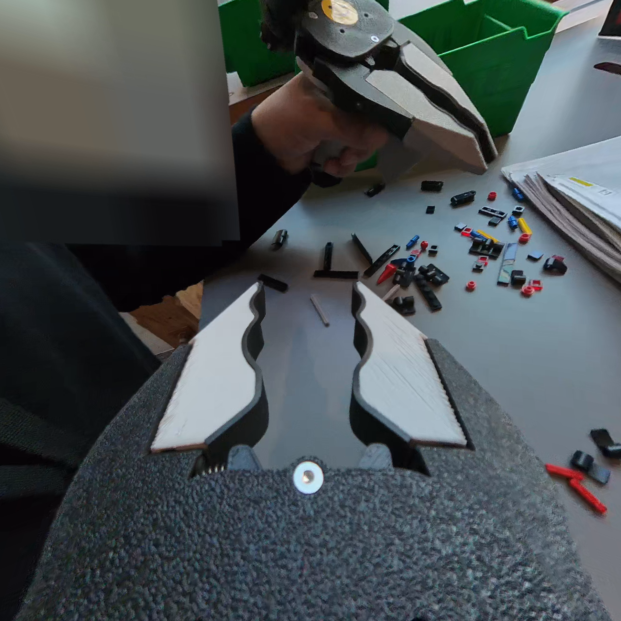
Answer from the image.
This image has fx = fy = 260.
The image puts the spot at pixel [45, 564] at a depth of four centimetres.
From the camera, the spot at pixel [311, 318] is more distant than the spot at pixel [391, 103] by nine centimetres.
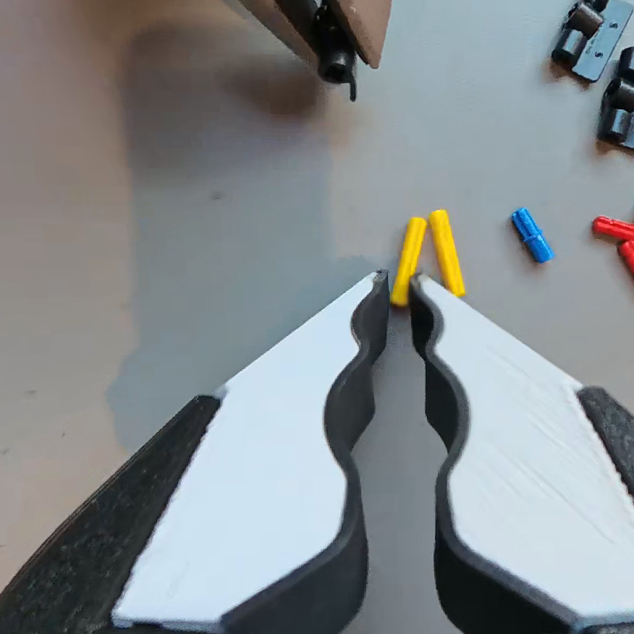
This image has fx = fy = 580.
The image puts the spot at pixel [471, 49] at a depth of fifteen centimetres.
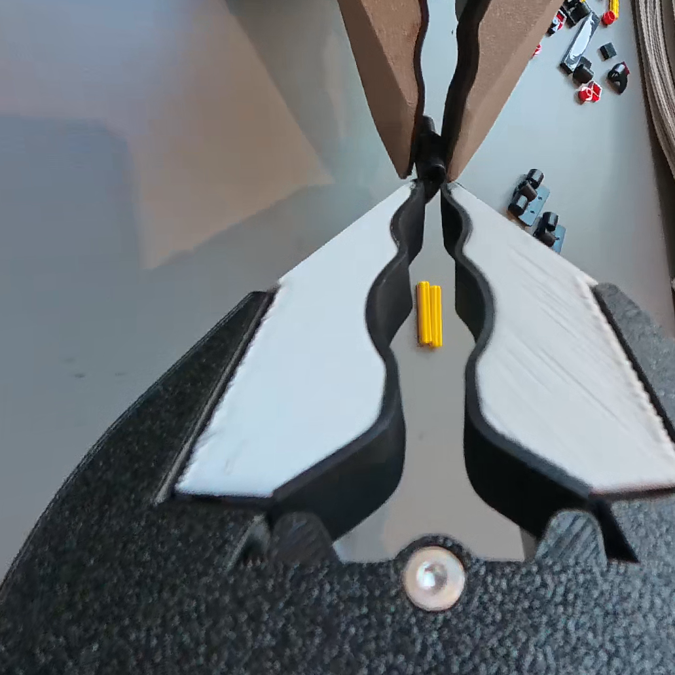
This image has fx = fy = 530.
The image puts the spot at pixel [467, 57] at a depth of twelve centimetres.
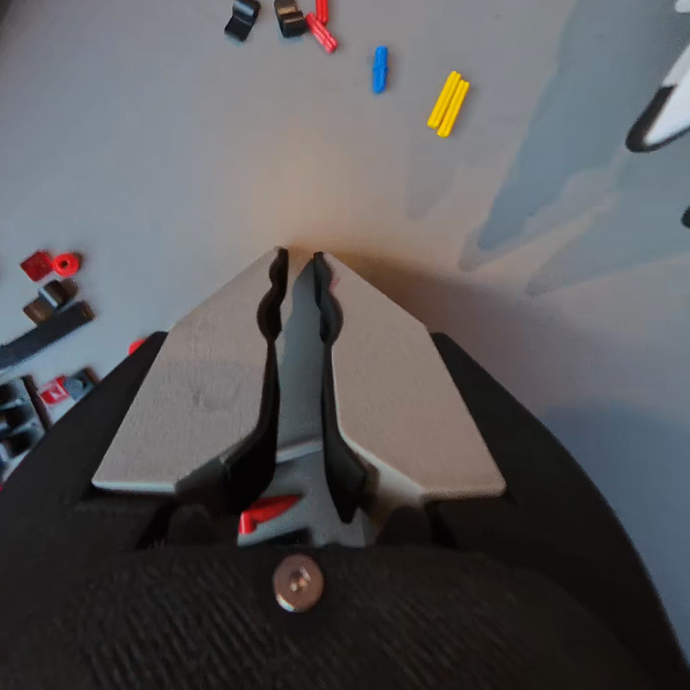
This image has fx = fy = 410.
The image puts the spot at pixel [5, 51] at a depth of twelve centimetres.
